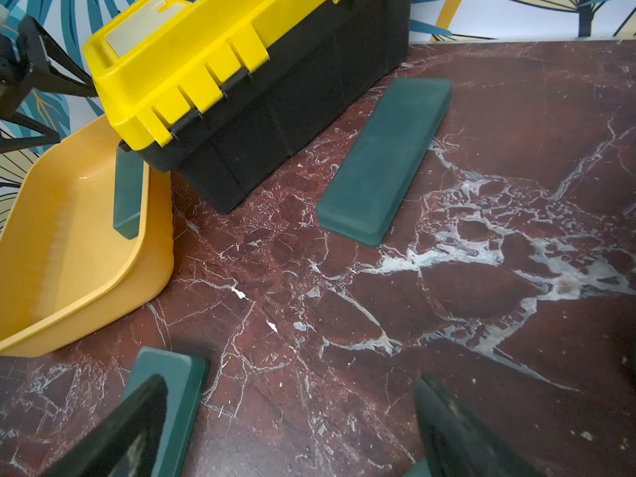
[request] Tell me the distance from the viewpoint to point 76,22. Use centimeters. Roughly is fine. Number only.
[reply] 42
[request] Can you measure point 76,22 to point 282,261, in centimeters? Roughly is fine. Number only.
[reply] 56
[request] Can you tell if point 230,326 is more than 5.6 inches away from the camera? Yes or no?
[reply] yes
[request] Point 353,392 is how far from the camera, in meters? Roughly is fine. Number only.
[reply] 0.21
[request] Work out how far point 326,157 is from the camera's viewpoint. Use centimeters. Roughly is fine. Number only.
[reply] 34
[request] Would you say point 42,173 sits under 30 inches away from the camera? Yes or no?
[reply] yes
